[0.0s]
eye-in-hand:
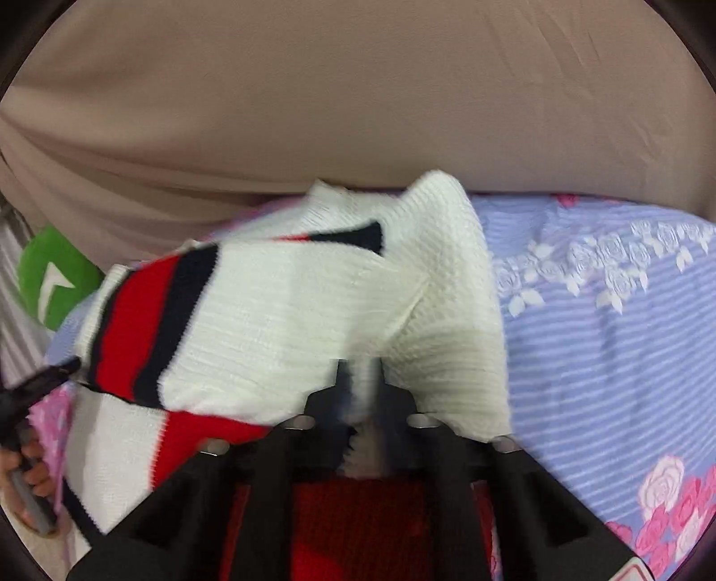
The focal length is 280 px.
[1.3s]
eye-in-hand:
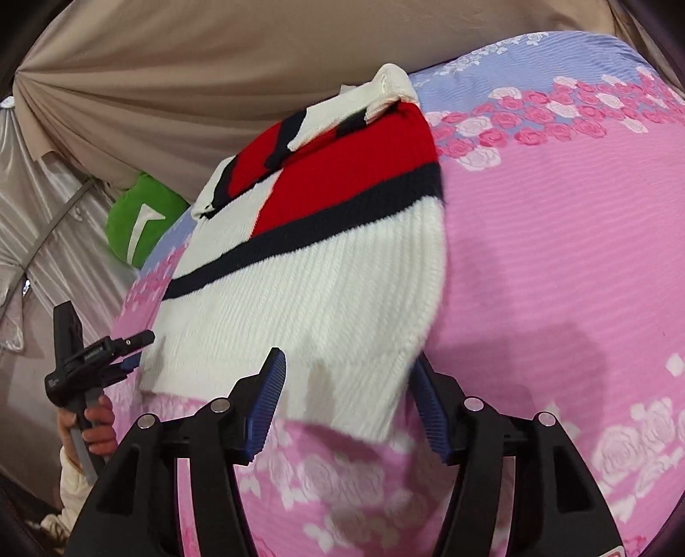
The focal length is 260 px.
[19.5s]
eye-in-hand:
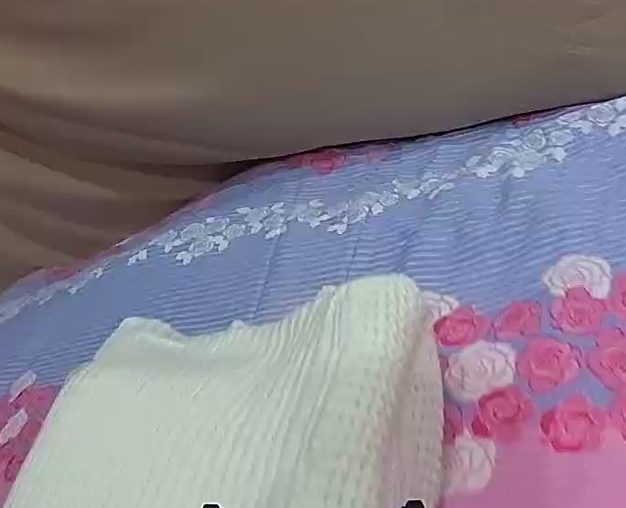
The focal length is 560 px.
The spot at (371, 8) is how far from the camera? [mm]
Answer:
421
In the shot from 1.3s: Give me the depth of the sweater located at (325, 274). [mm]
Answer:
184
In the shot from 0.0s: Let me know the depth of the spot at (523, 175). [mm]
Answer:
164
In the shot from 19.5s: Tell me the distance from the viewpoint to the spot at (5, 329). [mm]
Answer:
569
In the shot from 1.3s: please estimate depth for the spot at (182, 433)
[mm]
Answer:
64
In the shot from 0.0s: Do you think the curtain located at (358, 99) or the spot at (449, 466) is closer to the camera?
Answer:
spot at (449, 466)
